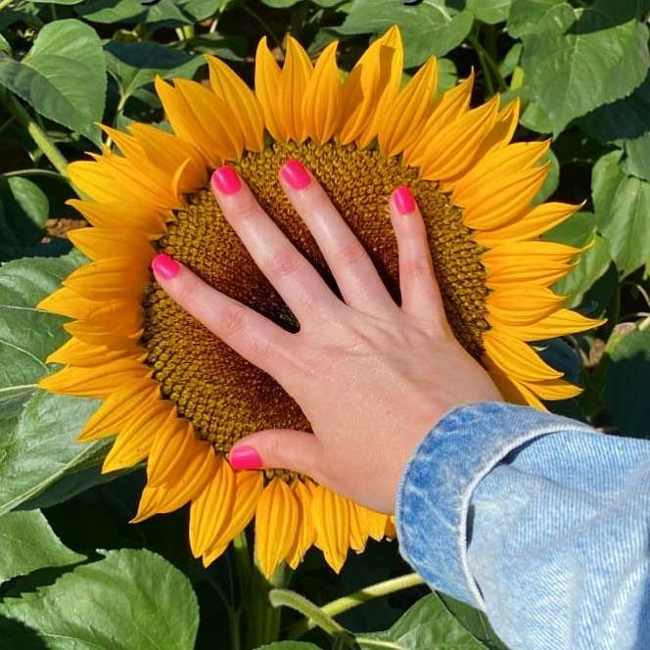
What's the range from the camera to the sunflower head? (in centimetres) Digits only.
72.6
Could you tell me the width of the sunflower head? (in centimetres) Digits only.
27.5
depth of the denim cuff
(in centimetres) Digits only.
65.6
